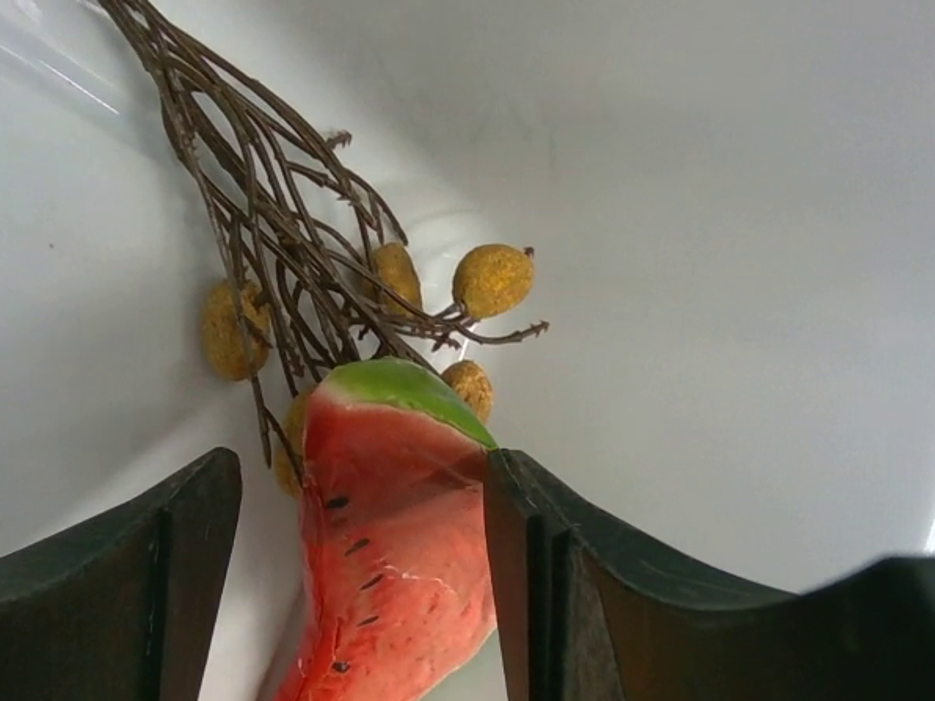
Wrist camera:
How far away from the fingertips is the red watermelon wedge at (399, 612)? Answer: 51 mm.
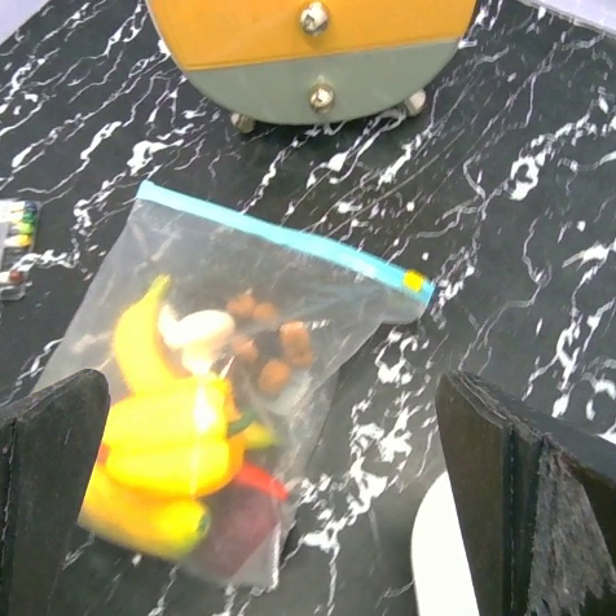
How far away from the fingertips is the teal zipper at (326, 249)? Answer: 305 mm.
